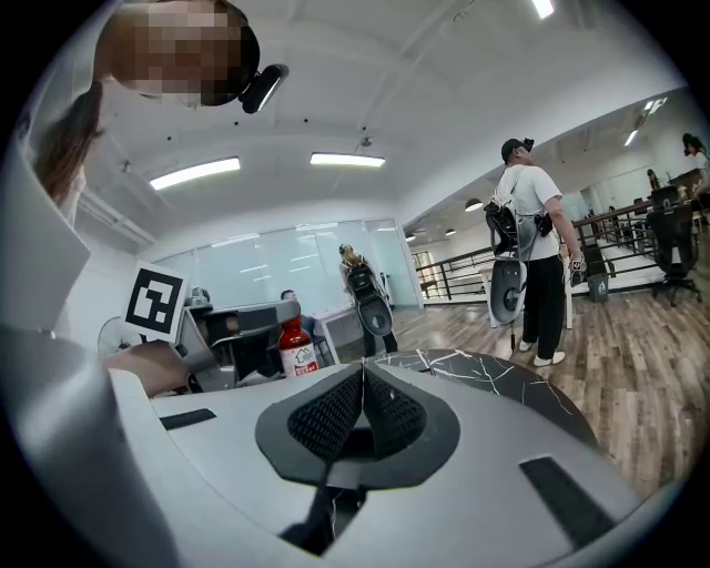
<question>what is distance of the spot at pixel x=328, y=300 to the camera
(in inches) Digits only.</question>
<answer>118.7</answer>
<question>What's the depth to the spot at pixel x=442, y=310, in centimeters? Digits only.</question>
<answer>324.5</answer>
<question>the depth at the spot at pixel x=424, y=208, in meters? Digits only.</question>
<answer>3.314</answer>
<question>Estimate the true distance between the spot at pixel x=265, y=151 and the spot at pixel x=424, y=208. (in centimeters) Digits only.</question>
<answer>324.4</answer>
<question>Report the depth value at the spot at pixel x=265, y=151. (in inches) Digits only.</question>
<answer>86.2</answer>
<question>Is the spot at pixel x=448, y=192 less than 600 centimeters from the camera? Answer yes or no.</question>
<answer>Yes.</answer>
